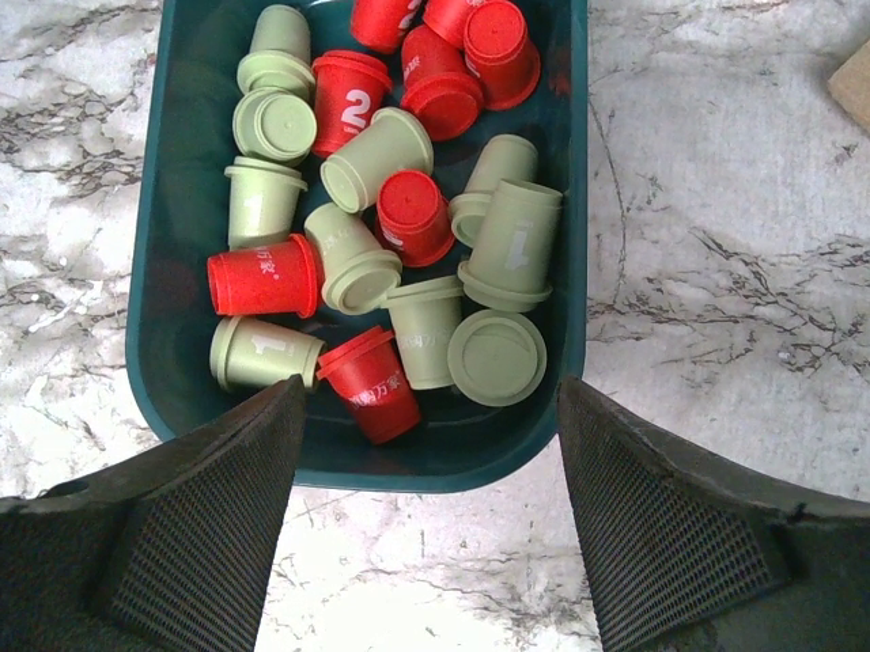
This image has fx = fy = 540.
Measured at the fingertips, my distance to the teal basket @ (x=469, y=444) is 2.5 in.
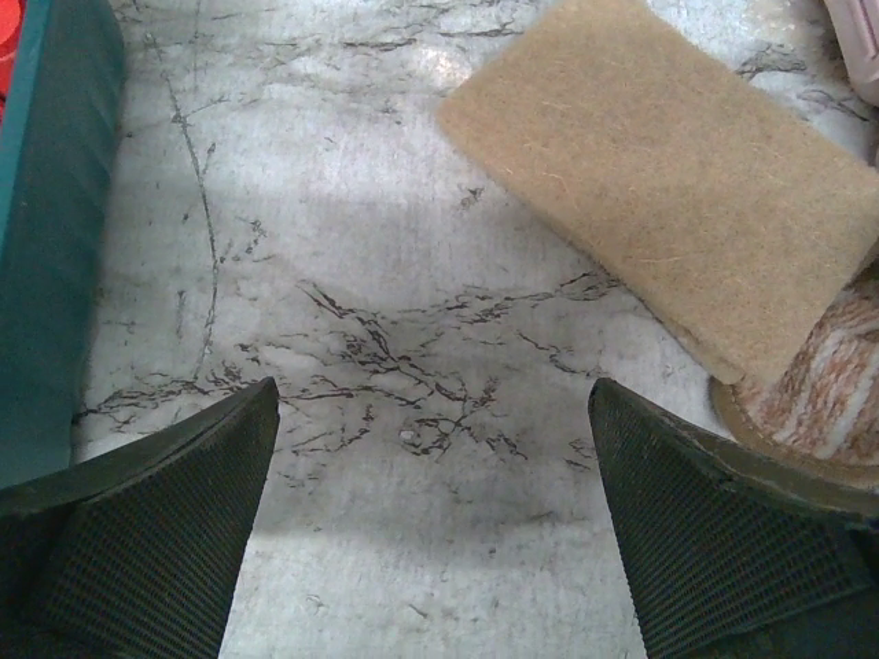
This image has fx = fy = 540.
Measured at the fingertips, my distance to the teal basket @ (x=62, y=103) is 5.1 in.
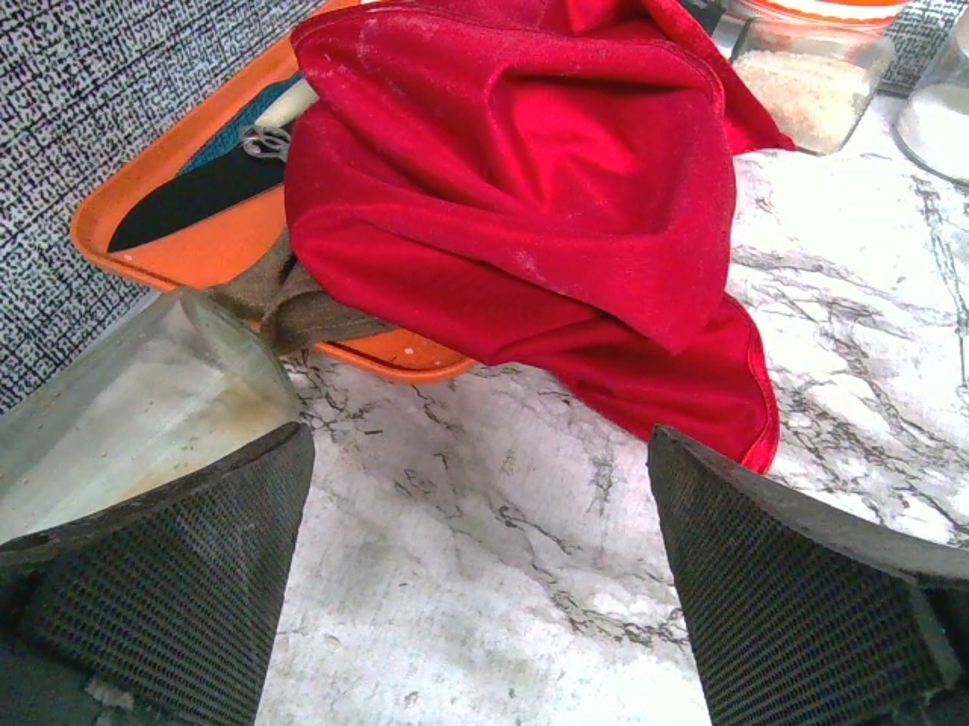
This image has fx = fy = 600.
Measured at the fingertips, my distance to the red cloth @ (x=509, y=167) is 5.6 in.
